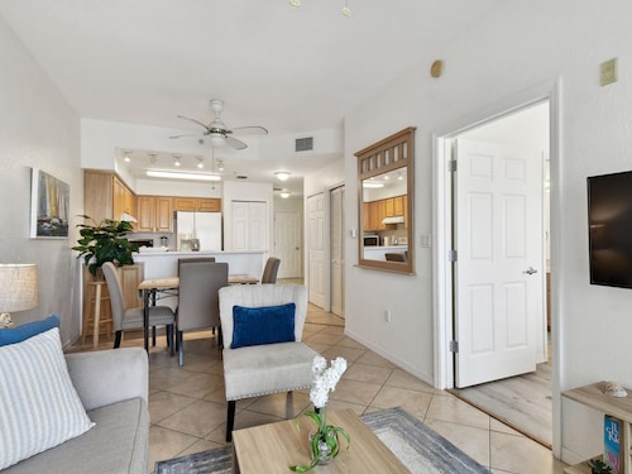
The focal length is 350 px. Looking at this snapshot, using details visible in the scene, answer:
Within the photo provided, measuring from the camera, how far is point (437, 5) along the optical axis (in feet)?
7.70

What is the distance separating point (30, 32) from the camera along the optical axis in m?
2.78

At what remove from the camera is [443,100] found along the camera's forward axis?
280 cm

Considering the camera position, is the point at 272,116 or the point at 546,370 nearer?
the point at 546,370

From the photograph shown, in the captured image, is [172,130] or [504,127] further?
[172,130]

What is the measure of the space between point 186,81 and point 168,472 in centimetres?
326

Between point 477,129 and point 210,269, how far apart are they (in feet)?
9.13

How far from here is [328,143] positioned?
4.98m

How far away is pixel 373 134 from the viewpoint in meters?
3.82

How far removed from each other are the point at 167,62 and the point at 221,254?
2.61m

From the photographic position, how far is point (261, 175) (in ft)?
21.9

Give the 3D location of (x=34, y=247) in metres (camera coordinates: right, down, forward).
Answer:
(-2.42, 0.09, 3.15)

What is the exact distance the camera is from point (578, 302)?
1.78 m

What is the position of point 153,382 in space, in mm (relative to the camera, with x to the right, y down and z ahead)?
(-1410, 1274, 3097)

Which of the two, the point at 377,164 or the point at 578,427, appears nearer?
the point at 578,427

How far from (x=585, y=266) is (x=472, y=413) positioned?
51.9 inches

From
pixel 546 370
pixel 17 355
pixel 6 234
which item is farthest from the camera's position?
pixel 546 370

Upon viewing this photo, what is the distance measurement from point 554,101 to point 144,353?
2.58 metres

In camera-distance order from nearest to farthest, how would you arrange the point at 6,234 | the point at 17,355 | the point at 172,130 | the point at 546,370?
the point at 17,355, the point at 6,234, the point at 546,370, the point at 172,130

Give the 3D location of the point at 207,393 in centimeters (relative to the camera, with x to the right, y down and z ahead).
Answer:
(-87, 127, 285)

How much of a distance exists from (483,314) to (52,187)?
409 centimetres

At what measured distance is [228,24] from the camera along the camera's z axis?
103 inches

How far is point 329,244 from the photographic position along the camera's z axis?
19.1ft
